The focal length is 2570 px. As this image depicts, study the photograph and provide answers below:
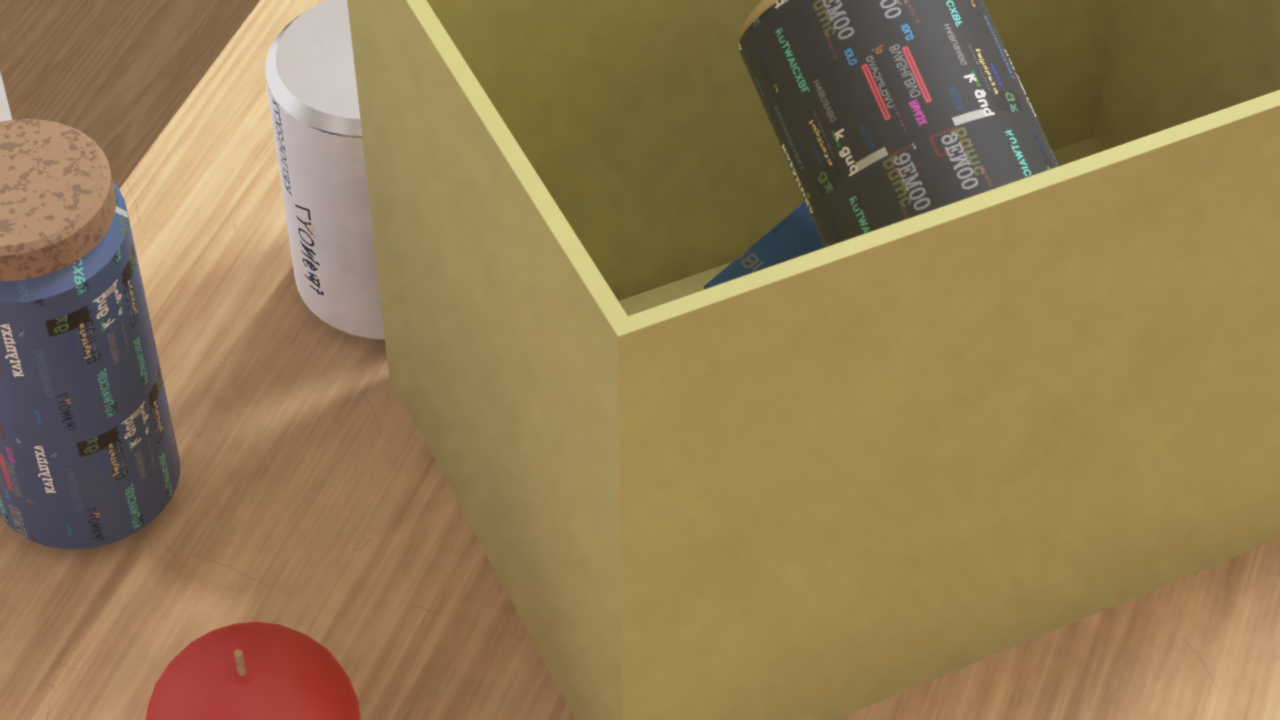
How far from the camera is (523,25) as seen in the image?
83.1cm

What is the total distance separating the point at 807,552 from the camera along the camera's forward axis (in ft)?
2.472

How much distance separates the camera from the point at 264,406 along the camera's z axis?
3.016 feet

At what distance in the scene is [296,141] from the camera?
0.874 meters

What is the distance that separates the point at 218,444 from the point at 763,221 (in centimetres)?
21.6

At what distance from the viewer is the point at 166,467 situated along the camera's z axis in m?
0.873

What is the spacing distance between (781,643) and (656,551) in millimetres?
82

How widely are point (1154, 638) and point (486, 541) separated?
225 mm

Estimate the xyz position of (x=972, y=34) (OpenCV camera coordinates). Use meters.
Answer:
(0.098, -0.096, 0.760)

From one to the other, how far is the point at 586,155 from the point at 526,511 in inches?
5.81

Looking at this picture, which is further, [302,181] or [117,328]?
[302,181]

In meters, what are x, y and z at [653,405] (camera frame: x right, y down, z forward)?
(0.004, 0.012, 0.671)

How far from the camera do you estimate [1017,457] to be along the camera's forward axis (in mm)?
768

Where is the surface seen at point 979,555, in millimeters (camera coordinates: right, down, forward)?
(105, 61, 798)

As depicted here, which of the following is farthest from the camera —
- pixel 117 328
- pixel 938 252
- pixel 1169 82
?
pixel 1169 82

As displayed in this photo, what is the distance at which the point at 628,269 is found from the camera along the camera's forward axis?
0.939 meters

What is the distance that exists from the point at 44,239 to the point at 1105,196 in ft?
1.026

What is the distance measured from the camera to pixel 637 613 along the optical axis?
73.6cm

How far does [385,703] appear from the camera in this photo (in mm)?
835

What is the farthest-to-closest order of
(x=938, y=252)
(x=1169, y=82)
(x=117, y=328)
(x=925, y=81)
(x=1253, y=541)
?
(x=1169, y=82), (x=1253, y=541), (x=117, y=328), (x=925, y=81), (x=938, y=252)

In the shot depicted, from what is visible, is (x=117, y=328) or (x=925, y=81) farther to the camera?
(x=117, y=328)

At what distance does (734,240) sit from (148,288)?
0.718 feet

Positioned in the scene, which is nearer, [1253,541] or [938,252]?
[938,252]
